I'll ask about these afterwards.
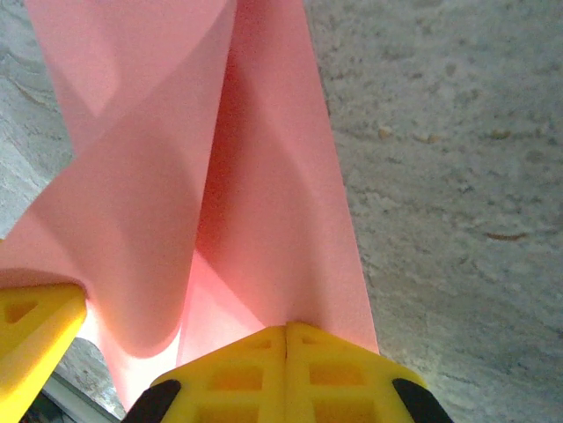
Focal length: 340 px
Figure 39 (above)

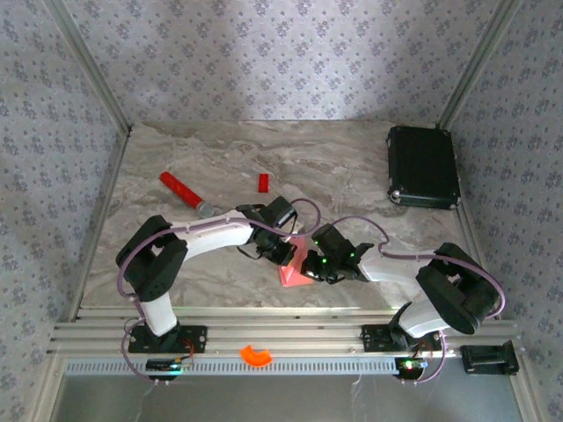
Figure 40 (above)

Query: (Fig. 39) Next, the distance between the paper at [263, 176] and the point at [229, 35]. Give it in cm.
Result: 3.1
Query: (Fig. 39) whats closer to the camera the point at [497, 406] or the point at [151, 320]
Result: point at [497, 406]
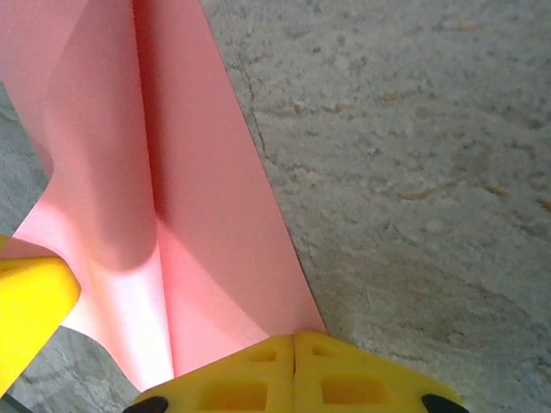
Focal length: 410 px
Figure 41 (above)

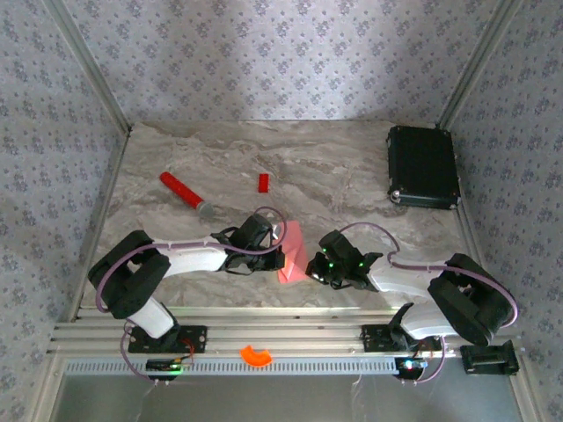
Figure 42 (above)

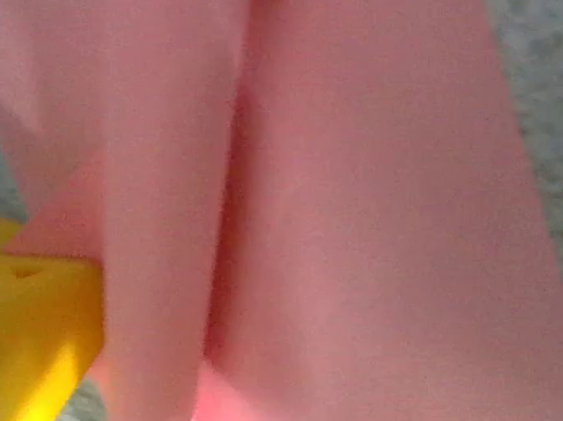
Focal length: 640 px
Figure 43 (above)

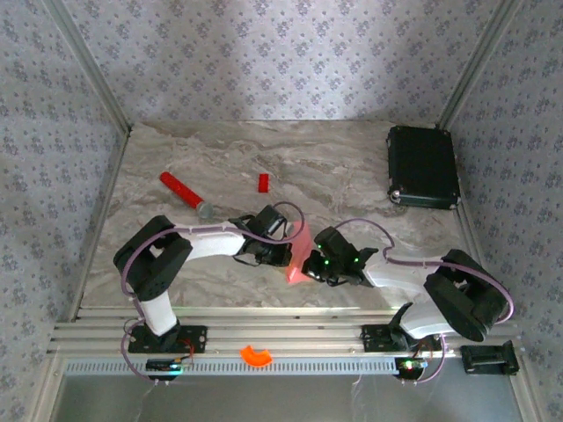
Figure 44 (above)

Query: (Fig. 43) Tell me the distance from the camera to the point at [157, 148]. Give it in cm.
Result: 9.2
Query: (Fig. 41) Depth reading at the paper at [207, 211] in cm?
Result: 9.8
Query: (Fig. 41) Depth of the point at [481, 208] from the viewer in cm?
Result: 6.1
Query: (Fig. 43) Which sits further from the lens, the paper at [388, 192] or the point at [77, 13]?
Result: point at [77, 13]
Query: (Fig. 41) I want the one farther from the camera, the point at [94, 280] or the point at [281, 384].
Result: point at [94, 280]
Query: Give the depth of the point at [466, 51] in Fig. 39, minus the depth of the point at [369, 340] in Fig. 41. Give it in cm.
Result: -2.9
